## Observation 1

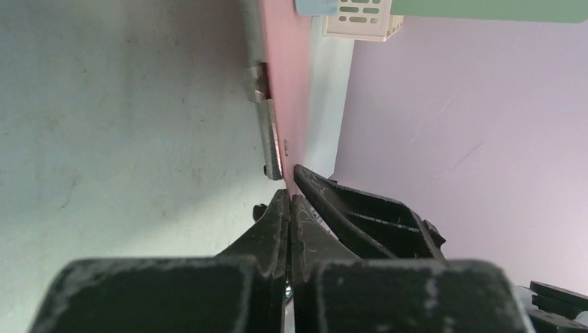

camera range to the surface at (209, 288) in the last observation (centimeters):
3
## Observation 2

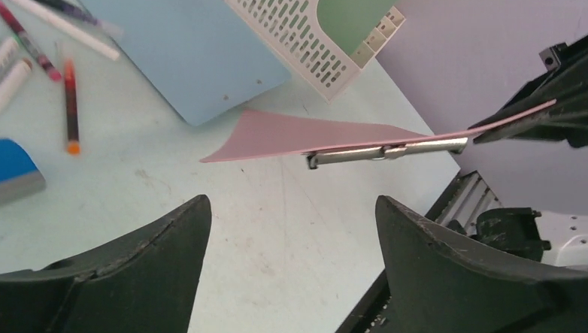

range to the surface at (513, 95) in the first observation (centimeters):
67
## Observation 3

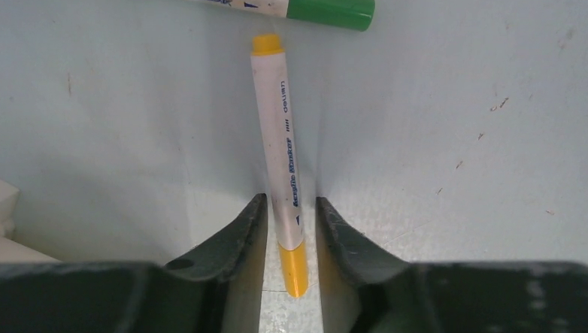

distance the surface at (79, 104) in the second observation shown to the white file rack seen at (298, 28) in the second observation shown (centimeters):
33
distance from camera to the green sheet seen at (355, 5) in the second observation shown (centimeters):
46
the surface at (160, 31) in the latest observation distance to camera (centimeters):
12
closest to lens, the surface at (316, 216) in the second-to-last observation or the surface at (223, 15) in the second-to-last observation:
surface at (316, 216) in the second-to-last observation
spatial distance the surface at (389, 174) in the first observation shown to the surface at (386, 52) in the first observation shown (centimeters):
28
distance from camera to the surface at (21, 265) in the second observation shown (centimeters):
26
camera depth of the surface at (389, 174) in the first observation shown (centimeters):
77
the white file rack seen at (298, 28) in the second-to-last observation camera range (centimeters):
52
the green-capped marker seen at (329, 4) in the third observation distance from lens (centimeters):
11
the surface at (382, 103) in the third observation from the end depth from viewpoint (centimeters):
75
